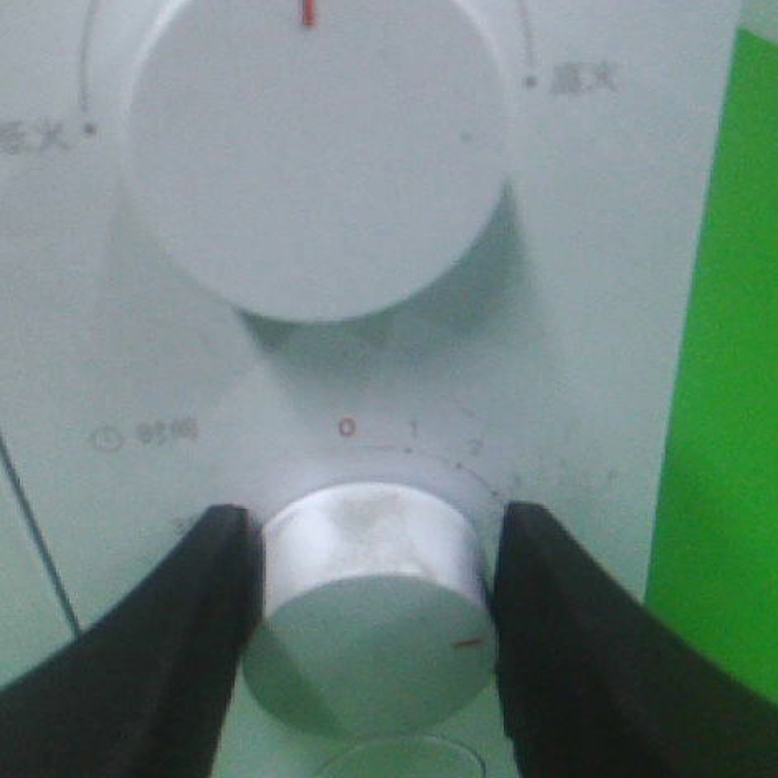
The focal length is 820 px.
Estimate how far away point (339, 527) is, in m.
0.113
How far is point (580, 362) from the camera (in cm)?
11.4
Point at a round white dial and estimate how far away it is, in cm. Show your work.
Position in the image: (313, 129)
Opposite edges: (121, 153), (506, 153)
Size in pixels = 506 - 121 = 385 px
True size ~ 3.6 cm
Distance = focal length * true size / size in pixels = 820 * 3.6 / 385 = 7.7 cm
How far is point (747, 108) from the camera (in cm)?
60.7
